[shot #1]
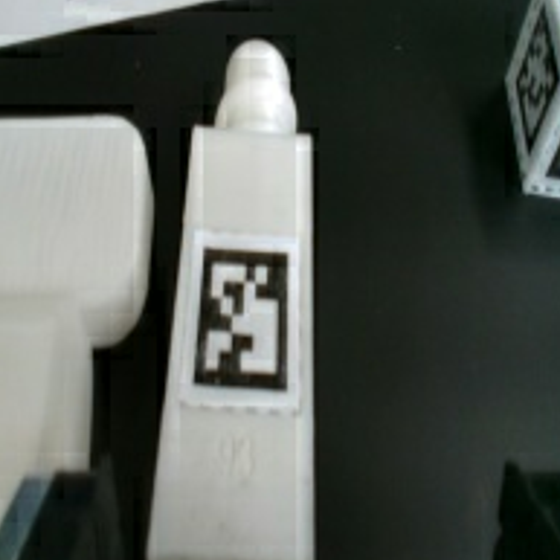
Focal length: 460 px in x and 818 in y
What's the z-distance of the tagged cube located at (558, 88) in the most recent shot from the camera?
Somewhere near 13.3 centimeters.
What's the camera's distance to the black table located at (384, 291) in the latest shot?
Approximately 13.7 centimeters.
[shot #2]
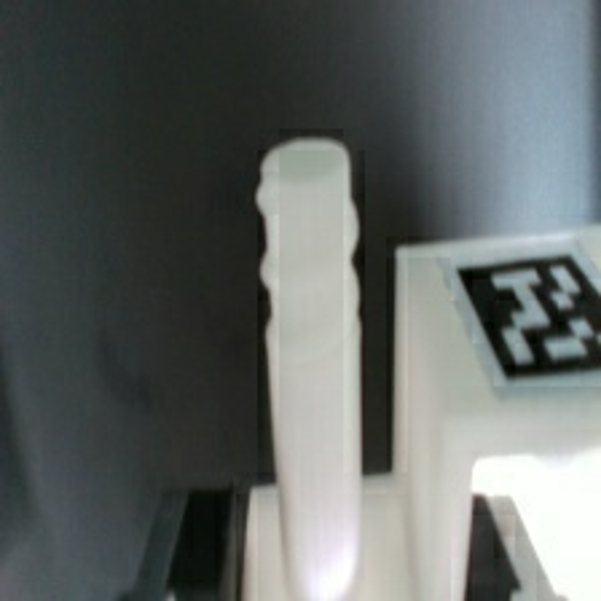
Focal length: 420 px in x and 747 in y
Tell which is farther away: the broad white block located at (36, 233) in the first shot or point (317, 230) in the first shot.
Probably point (317, 230) in the first shot.
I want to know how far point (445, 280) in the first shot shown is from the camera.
Close to 13.9 centimeters.
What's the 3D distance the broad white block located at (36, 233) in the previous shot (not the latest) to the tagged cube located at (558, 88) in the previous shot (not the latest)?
I get 14.5 centimeters.
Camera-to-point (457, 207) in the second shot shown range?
Its depth is about 13.4 centimeters.
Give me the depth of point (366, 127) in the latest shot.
Its depth is about 12.9 centimeters.
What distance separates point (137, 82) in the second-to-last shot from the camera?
16.1 centimeters or so.
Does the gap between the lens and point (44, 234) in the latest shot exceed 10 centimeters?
Yep
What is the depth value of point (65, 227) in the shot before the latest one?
Depth: 11.5 centimeters.
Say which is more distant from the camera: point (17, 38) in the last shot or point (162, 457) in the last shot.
That's point (162, 457) in the last shot.
